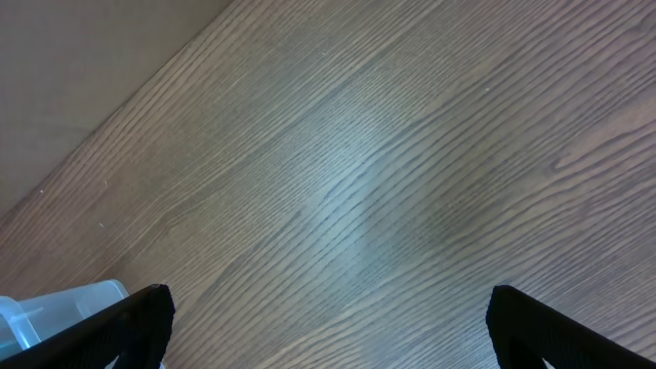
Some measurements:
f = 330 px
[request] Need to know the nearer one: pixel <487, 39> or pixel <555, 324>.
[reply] pixel <555, 324>
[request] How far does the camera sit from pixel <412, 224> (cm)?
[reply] roughly 36.3 cm
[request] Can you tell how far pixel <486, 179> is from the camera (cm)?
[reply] roughly 34.7 cm
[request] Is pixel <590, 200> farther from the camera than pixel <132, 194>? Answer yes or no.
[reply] no
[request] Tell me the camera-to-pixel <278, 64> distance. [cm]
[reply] roughly 39.3 cm
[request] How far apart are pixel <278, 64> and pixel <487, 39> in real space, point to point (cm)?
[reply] roughly 23.1 cm
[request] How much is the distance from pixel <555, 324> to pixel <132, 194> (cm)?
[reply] roughly 47.5 cm
